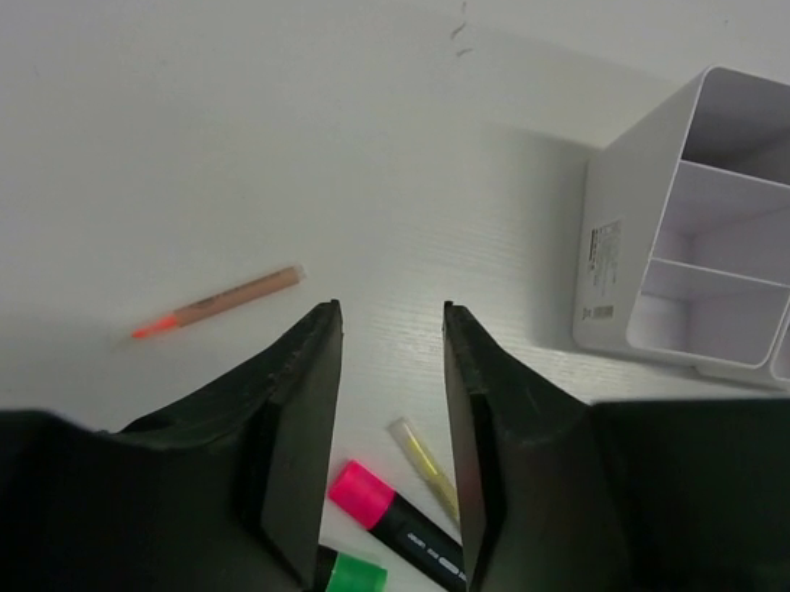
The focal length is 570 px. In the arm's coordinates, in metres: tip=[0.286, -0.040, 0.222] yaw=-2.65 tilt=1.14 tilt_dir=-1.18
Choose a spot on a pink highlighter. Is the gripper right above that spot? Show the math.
Pink highlighter: pixel (368, 498)
Where the gripper would land: (329, 360)
Gap right in the image ≈ 0.023 m
Gap up in the image ≈ -0.079 m
Image right, in the arm's axes = (cos(yaw), sin(yaw)) = (cos(-2.65), sin(-2.65)) = (-0.882, -0.472)
Image up, in the arm's axes = (-sin(yaw), cos(yaw)) = (0.472, -0.882)
Move = gap right * image right + gap up * image up = 0.023 * (-0.882, -0.472) + (-0.079) * (0.472, -0.882) = (-0.058, 0.059) m
New position = tip + move = (0.286, -0.040) + (-0.058, 0.059) = (0.228, 0.019) m
Length of the move = sqrt((-0.058)^2 + 0.059^2) = 0.083 m
Lined up (within 0.02 m)? 0.083 >= 0.02, so no
